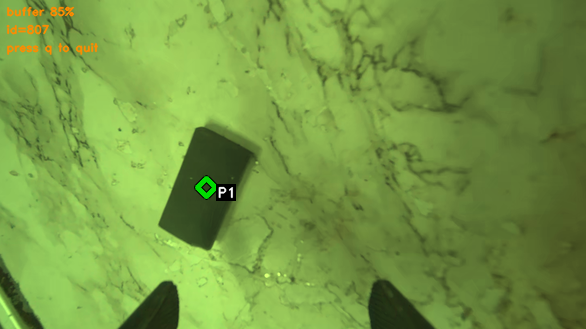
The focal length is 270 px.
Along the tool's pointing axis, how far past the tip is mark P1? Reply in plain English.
The along-axis distance from the fingertips to mark P1 works out to 3.0 centimetres.
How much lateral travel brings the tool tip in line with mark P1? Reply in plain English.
Measured left/right from the fingertips, mark P1 sits 2.6 centimetres to the left.
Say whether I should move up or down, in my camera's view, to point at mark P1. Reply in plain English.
Per the wrist feed, pointing the jaws at mark P1 needs a move up.
